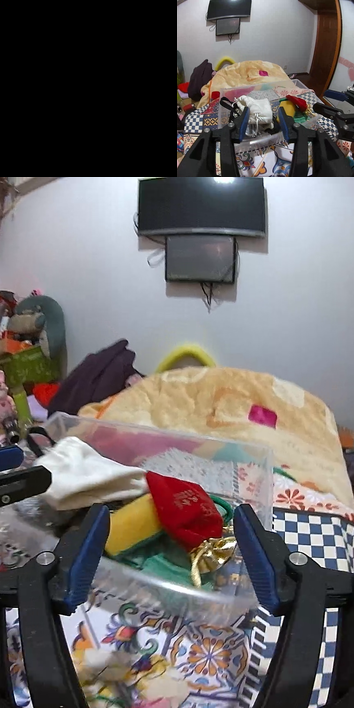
Give me the depth of the wooden door located at (326, 45). [centimetres] Answer: 139.4
Estimate the extra distance from the camera to the surface at (278, 52) compared with the red pouch located at (298, 102). [centimetres] Answer: 142.1
Estimate the real-world distance between the red pouch located at (298, 102) and the surface at (278, 52). [centimetres] Answer: 163.2
what is distance of the peach blanket located at (250, 73) to the camera
[centimetres] Answer: 70.7
So how far is the peach blanket located at (250, 73) from the wooden door located at (326, 45), in centimetres? Answer: 195.6
Say the depth of the white drawstring pouch located at (260, 110). [centimetres] Answer: 14.8
Is it the surface at (268, 45) or the surface at (316, 84) that's closer to the camera? Answer: surface at (268, 45)
Which object lies further away from the lens, the surface at (217, 44) or the surface at (267, 94)? Answer: surface at (217, 44)
